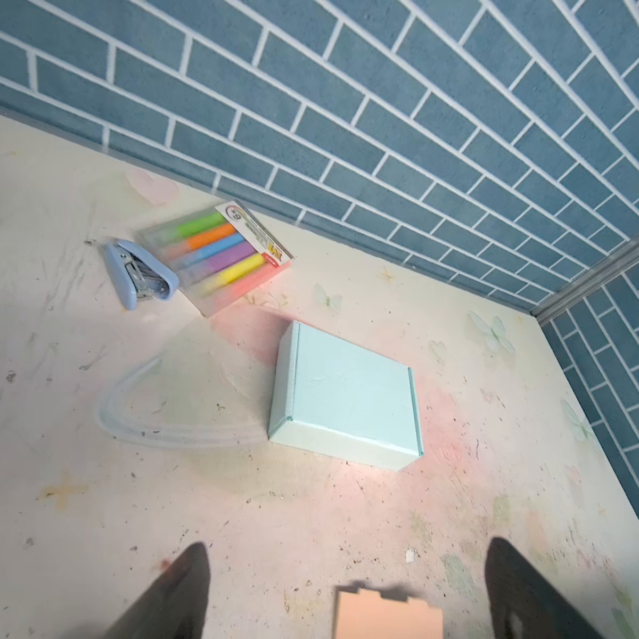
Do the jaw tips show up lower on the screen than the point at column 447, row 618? no
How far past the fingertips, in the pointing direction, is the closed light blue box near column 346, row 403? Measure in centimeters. 22.6 centimeters
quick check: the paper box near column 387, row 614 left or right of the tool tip right
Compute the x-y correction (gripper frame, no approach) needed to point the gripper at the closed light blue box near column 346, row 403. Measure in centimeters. right: 0.4 centimeters / down: 11.2 centimeters
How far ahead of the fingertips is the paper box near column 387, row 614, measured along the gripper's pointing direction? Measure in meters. 0.120 meters
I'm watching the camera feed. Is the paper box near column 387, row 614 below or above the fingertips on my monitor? below
